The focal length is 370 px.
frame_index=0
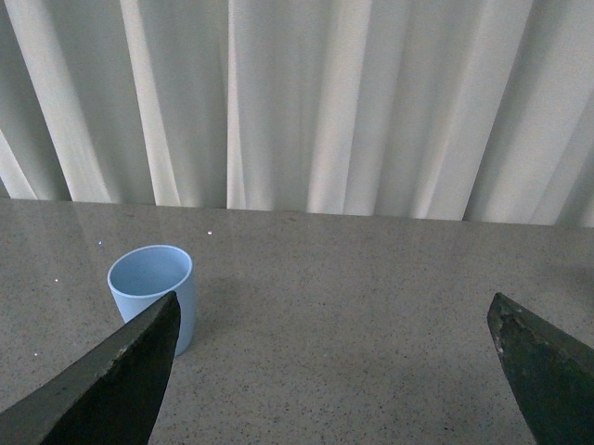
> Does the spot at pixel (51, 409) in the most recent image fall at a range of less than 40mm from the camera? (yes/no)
No.
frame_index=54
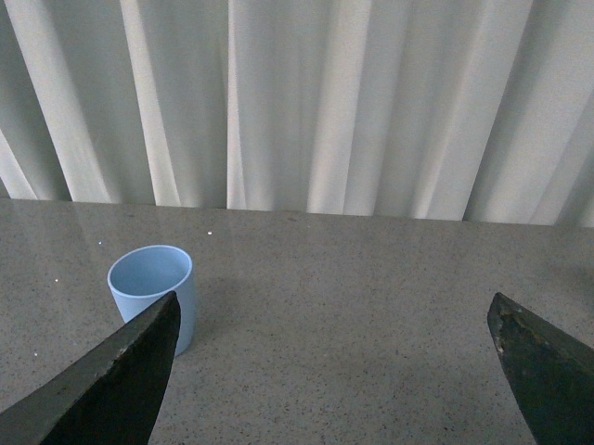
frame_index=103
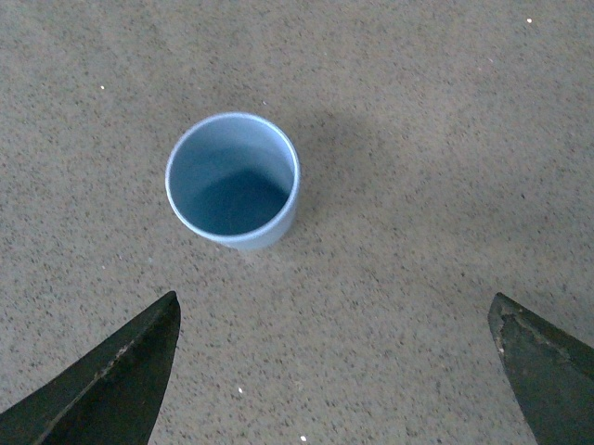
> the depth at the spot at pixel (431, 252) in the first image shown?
583mm.
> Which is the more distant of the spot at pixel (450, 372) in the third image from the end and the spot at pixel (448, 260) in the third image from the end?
The spot at pixel (448, 260) in the third image from the end.
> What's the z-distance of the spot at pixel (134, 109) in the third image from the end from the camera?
603mm.
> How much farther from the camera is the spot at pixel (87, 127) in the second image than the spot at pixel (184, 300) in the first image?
230mm.
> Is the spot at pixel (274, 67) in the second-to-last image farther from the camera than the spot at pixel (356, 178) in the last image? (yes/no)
Yes.
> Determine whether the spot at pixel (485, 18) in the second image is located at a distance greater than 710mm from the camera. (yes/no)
No.
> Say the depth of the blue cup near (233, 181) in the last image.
297mm.
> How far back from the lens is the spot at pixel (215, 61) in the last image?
357mm.
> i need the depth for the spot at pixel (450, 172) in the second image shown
609mm.
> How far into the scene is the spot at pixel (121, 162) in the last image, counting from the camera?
332mm.
